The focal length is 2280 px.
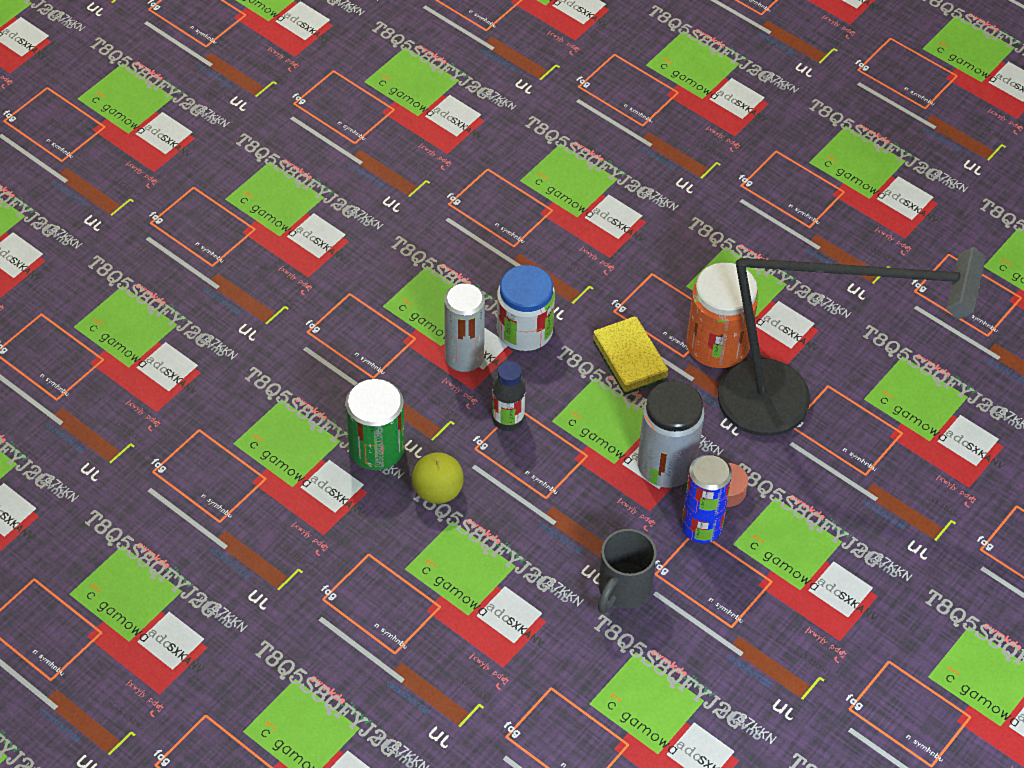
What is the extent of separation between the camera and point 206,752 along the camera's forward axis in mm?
2740

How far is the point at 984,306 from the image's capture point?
316.0cm

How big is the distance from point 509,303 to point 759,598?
514 mm

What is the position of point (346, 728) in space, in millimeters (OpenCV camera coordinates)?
(-201, 418, 2762)

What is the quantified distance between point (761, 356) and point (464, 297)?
0.427 m

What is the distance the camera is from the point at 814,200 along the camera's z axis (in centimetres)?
326.6

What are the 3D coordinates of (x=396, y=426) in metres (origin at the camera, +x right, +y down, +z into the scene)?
(-0.148, 0.054, 2.918)

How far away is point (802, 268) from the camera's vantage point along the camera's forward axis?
2812 millimetres

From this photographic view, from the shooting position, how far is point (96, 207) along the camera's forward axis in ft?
10.605

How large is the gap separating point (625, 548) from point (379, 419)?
35.2 cm

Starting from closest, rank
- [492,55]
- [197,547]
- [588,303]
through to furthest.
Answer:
[197,547] < [588,303] < [492,55]

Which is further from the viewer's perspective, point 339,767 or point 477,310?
point 477,310

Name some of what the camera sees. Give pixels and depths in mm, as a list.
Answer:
- can (375, 424): 2893 mm
- jar (670, 433): 2872 mm

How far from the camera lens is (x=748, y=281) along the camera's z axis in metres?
3.009

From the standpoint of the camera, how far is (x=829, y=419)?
9.983 feet

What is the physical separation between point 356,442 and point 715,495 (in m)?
0.471

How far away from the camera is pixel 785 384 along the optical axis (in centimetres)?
305.3
